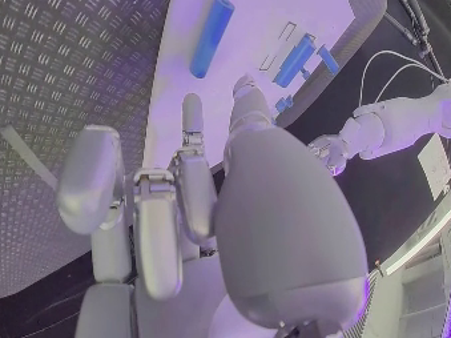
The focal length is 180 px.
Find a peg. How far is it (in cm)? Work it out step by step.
Location: (212, 36)
Edge pixels: (193, 74), (225, 0)
Size in the image = √((225 − 193)² + (74 − 0)²) = 81 px
Physical size ≈ 4.9 cm
Depth = focal length × physical size ÷ size in the image = 180 × 4.9 ÷ 81 = 10.9 cm
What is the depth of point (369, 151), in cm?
38.1
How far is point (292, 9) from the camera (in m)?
0.16
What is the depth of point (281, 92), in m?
0.33
